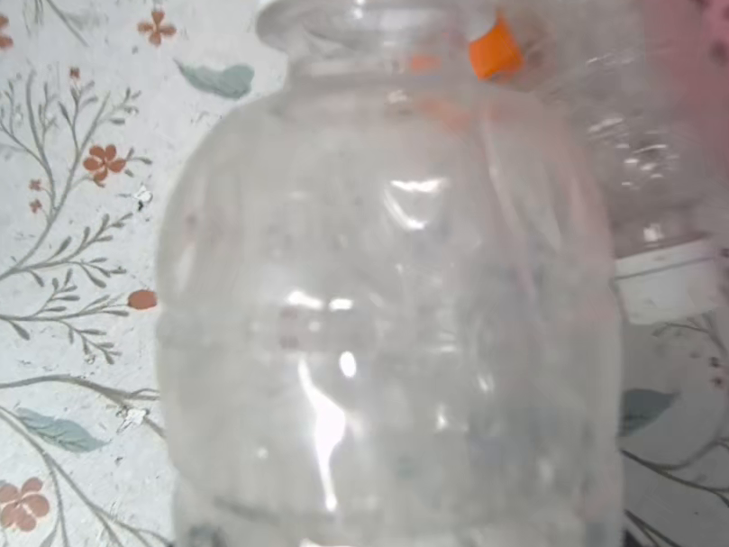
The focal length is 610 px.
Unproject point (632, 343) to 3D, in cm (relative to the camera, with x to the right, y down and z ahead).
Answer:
(10.0, 2.4, 22.1)

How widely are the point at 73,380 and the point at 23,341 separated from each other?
0.066 ft

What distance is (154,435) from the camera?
20.8 cm

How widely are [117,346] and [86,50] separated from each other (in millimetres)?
98

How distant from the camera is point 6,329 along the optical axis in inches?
8.19

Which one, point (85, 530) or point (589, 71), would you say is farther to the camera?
point (85, 530)

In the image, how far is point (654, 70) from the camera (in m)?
0.170

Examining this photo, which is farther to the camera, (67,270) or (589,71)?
(67,270)

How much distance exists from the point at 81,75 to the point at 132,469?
0.126 meters

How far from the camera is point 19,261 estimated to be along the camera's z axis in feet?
0.688

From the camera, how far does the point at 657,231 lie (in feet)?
0.581

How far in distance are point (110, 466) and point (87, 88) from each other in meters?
0.119

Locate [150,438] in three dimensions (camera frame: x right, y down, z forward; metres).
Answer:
(-0.068, 0.049, 0.208)

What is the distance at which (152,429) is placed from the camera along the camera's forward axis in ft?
0.683

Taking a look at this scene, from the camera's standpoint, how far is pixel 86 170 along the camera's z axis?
8.41 inches

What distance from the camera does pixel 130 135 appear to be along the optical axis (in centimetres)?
21.6

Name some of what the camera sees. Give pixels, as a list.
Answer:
- clear plastic bottle (390, 342)
